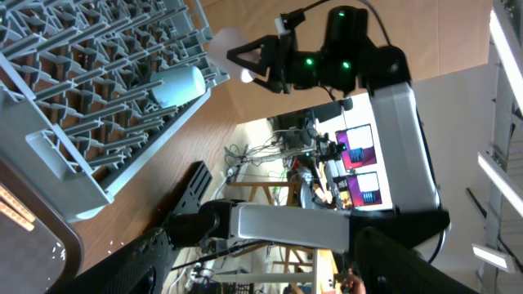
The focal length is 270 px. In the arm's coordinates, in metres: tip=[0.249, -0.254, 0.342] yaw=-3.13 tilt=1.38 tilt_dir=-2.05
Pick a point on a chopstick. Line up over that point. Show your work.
Chopstick: pixel (6, 196)
Where the gripper would land: left of the image
Gap right in the image ≈ 0.058 m
Gap up in the image ≈ 0.093 m
Image right, in the arm's axes = (cos(yaw), sin(yaw)) = (cos(-3.13), sin(-3.13)) = (-1.000, -0.012)
Image up, in the arm's axes = (-sin(yaw), cos(yaw)) = (0.012, -1.000)
Move = gap right × image right + gap up × image up = 0.058 × (-1.000, -0.012) + 0.093 × (0.012, -1.000) = (-0.057, -0.094) m
Goal = tip + move = (0.249, -0.254) + (-0.057, -0.094) = (0.192, -0.348) m
Distance to move = √((-0.057)² + (-0.094)²) = 0.110 m
Lined up to begin with (within 0.02 m)? 0.110 ≥ 0.02, so no
